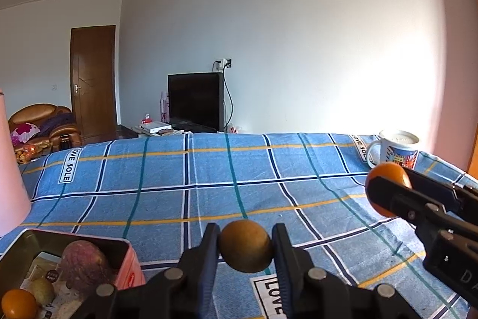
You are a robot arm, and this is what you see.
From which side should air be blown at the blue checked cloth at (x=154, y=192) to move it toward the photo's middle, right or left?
left
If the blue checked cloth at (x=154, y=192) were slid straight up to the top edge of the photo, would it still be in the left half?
yes
